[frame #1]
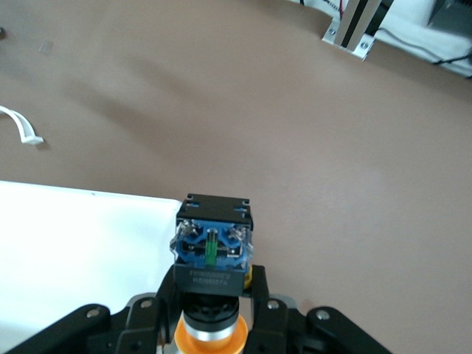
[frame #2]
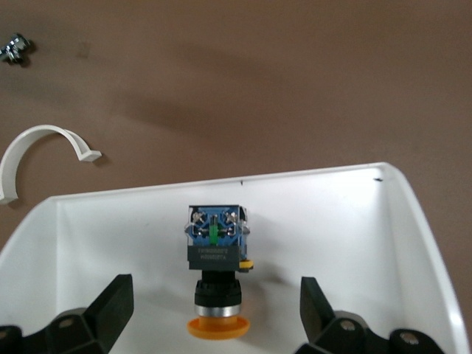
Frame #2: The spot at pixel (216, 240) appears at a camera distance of eighteen centimetres.
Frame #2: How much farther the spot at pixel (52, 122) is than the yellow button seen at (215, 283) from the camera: thirty-two centimetres.
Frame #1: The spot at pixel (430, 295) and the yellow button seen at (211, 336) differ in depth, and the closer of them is the yellow button seen at (211, 336).
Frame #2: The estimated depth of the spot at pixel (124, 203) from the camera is twenty-two centimetres.
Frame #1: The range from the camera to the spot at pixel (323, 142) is forty-nine centimetres.
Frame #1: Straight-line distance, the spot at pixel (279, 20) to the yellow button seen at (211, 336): fifty-four centimetres.
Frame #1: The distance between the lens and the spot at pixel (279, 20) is fifty-two centimetres.
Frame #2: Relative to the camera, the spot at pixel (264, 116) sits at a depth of forty-two centimetres.
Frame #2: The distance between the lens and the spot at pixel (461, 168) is thirty-seven centimetres.
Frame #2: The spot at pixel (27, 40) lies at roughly fifty-one centimetres from the camera.
